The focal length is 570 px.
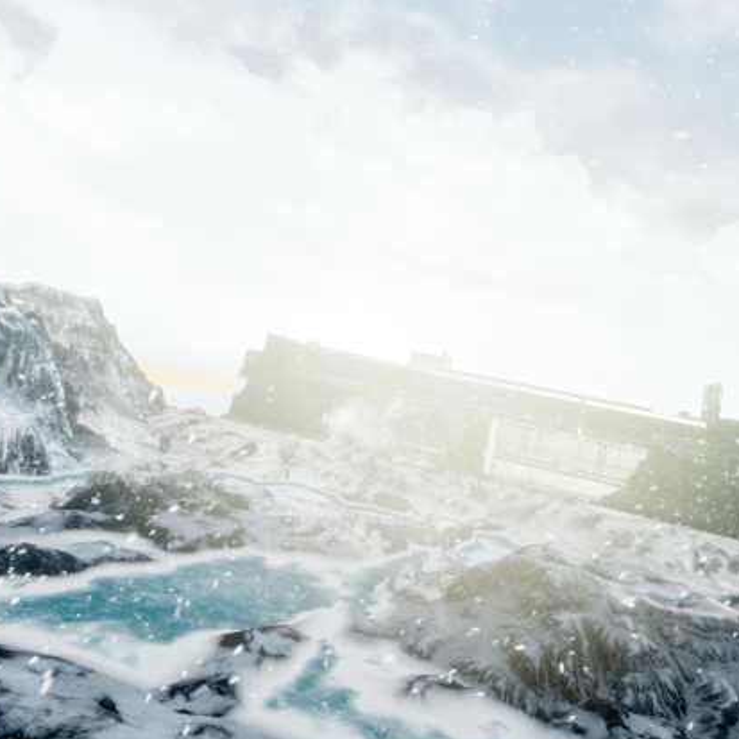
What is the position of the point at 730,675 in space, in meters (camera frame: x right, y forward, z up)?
(6.53, 10.31, -5.47)

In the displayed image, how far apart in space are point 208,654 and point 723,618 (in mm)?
9729

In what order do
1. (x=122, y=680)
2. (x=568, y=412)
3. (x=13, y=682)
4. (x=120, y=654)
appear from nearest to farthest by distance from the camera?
(x=13, y=682), (x=122, y=680), (x=120, y=654), (x=568, y=412)

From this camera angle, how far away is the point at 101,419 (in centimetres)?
2497

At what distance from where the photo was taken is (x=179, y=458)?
24.4 m

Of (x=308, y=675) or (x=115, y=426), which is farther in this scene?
(x=115, y=426)

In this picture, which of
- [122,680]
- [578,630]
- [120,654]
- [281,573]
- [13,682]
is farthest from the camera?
[281,573]

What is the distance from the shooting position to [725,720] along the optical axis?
9.36 metres

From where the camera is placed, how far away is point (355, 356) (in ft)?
110

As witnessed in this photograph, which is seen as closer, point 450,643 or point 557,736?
point 557,736

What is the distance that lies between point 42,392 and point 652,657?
2152cm

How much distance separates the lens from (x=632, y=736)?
29.6ft

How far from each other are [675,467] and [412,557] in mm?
14717

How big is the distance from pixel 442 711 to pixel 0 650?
635cm

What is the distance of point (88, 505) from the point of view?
50.5ft

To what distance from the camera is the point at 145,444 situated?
24.1 m

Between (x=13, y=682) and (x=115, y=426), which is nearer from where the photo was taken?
(x=13, y=682)

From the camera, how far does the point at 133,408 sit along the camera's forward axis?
28.1m

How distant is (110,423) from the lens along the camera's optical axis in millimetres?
25010

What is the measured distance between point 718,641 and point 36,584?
1270cm

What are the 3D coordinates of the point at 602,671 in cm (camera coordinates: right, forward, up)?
(409, 1019, -519)

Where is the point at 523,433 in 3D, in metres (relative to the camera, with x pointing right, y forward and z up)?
(7.51, 27.31, -3.06)

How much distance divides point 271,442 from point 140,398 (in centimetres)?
721
